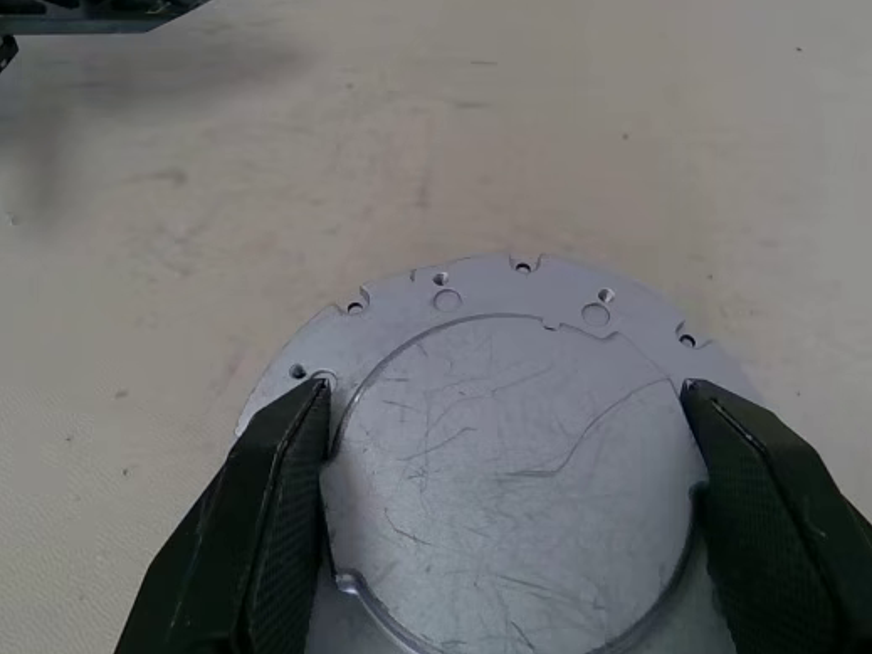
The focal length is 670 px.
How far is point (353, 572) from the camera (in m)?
0.090
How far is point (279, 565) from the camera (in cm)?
7.4
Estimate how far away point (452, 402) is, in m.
0.101
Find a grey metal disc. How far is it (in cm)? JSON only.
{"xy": [513, 473], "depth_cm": 9.4}
